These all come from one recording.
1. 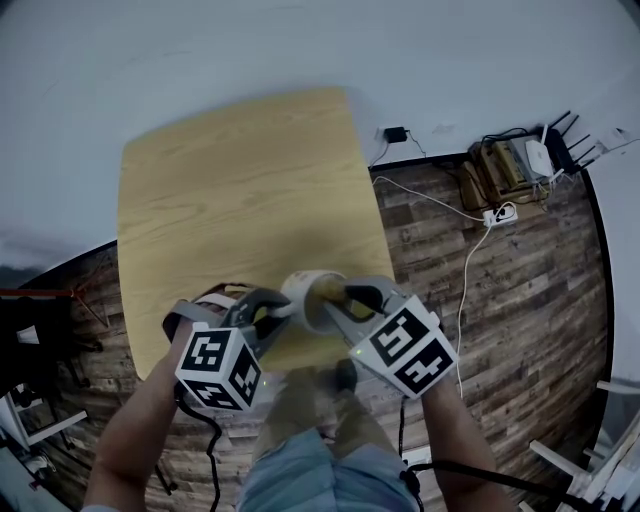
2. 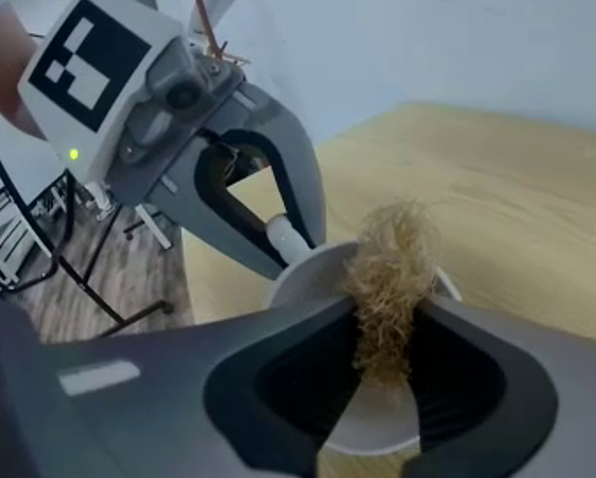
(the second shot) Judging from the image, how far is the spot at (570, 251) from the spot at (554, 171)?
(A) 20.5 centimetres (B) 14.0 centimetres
B
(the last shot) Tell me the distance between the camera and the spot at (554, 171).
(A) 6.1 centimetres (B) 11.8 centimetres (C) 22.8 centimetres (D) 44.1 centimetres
C
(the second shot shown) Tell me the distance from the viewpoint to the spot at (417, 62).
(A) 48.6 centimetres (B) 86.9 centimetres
A
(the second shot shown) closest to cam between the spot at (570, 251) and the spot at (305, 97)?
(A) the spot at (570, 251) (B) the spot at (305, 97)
A
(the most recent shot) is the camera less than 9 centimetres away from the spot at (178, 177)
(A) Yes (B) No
B
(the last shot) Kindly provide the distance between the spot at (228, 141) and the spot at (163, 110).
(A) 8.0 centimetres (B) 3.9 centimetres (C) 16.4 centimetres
B
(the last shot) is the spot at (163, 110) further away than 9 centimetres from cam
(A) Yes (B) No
A
